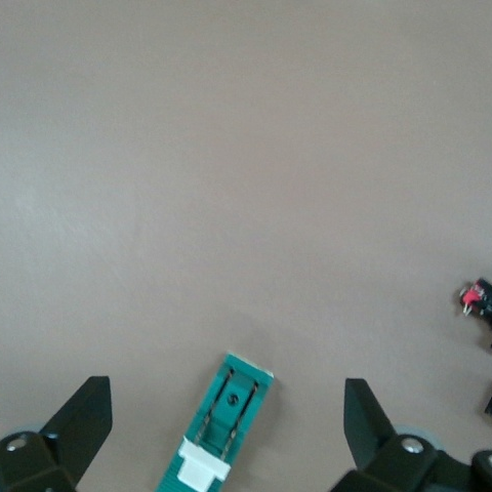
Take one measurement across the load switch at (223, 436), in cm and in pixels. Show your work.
True size ≈ 4.3 cm
Endpoints: (191, 420), (241, 446)
Size in pixels = √((241 − 191)² + (446 − 420)²) = 56 px
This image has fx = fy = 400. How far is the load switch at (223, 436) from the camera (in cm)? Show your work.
Depth = focal length × true size / size in pixels = 400 × 4.3 / 56 = 30.7 cm
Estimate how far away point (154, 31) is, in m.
0.45
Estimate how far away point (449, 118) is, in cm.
41.8
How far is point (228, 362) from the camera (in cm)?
31.8
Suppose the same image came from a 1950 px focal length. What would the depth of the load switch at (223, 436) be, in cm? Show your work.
Depth = focal length × true size / size in pixels = 1950 × 4.3 / 56 = 149.7 cm
